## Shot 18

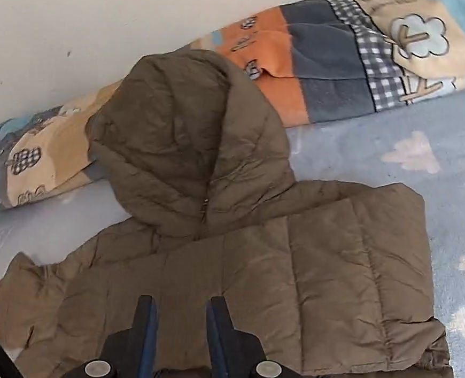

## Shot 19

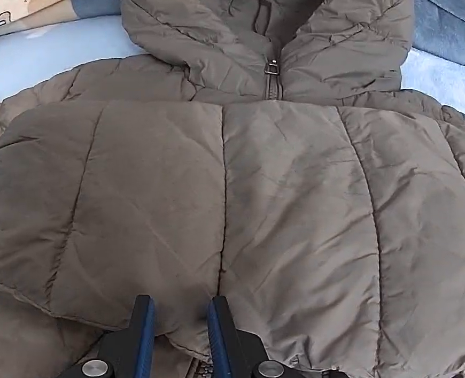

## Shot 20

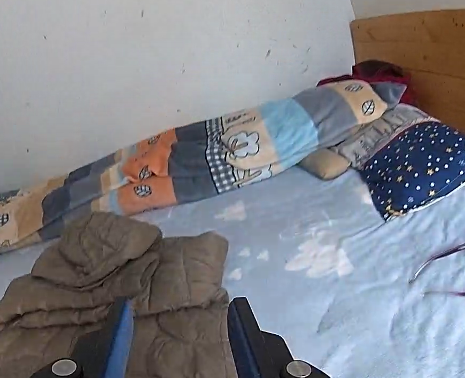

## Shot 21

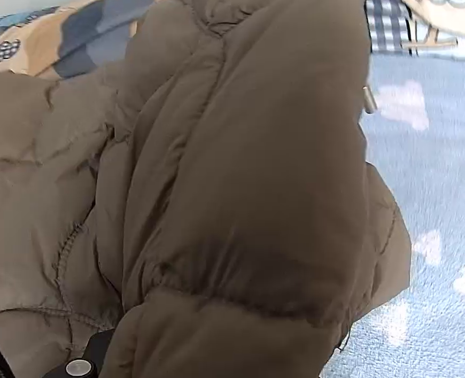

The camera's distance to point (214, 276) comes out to 2.8 inches.
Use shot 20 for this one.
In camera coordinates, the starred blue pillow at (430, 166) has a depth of 24.4 inches.
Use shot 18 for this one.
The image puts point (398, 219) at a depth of 11.0 inches.
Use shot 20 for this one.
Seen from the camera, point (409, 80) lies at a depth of 34.5 inches.
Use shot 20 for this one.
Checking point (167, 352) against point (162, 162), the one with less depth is point (167, 352).
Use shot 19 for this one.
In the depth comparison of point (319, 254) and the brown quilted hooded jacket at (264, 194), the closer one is point (319, 254).
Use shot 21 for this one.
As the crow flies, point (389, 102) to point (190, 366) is 15.1 inches.
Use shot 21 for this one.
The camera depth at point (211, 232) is 2.9 inches.
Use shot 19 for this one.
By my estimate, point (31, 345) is 4.4 inches from the camera.
